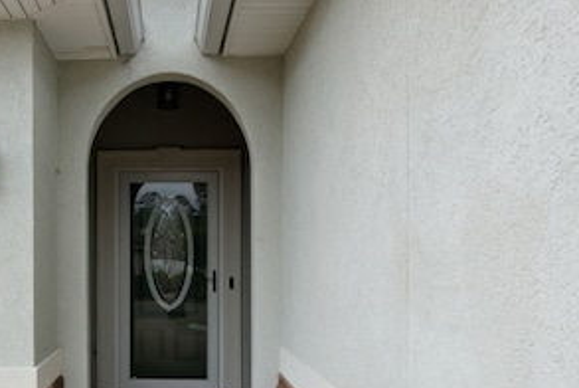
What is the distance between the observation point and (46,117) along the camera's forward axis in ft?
11.5

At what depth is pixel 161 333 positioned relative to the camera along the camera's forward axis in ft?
18.8

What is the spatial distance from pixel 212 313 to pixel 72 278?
222 centimetres

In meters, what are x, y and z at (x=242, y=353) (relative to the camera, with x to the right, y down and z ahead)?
(-0.46, 1.51, 5.81)

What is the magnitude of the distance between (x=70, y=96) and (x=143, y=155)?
1.90m

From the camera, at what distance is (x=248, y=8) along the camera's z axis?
3.34 metres

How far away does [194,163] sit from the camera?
5.83 metres

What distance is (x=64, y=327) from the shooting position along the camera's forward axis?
146 inches

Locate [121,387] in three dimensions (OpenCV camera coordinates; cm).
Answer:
(-158, 182, 554)

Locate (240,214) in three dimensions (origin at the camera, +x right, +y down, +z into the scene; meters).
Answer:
(-0.49, 0.20, 5.91)

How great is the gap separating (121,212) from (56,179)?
6.47ft

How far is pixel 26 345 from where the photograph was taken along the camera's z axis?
3.09 m

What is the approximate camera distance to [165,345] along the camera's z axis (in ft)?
18.8

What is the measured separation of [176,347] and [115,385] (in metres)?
0.68

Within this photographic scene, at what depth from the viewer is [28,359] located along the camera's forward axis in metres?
3.08

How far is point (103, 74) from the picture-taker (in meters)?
3.87
